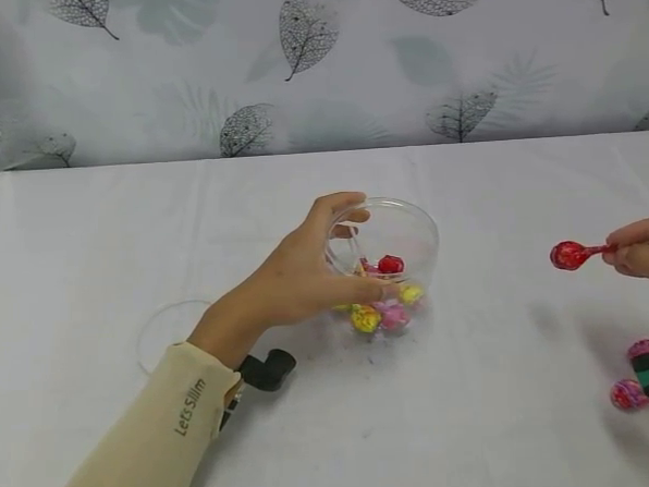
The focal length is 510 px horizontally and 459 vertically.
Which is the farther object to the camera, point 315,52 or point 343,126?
point 343,126

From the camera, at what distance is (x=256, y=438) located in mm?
439

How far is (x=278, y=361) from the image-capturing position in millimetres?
446

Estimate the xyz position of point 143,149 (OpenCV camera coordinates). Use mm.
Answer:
(-256, -148, 713)

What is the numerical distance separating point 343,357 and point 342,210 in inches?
6.08

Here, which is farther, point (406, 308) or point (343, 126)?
point (343, 126)

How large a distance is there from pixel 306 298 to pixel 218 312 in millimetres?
74

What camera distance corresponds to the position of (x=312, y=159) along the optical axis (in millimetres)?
695

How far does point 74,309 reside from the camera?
0.535m

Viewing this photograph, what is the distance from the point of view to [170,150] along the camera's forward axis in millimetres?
722

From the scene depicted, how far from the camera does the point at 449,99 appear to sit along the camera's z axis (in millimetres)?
691

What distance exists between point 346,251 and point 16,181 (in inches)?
19.28

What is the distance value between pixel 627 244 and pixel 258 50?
0.467m

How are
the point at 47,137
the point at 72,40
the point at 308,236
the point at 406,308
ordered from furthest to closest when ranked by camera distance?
the point at 47,137
the point at 72,40
the point at 406,308
the point at 308,236

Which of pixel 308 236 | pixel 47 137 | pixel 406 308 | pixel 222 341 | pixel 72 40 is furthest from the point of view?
pixel 47 137

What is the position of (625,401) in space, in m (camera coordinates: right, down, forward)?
(0.245, 0.142, 0.437)

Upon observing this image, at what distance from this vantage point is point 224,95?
674mm

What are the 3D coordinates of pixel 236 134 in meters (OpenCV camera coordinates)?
(-0.124, -0.171, 0.715)

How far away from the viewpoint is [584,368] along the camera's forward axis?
47.5 cm

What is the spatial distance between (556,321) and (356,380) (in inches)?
8.11

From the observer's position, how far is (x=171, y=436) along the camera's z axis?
361mm

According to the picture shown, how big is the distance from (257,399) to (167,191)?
0.336 m
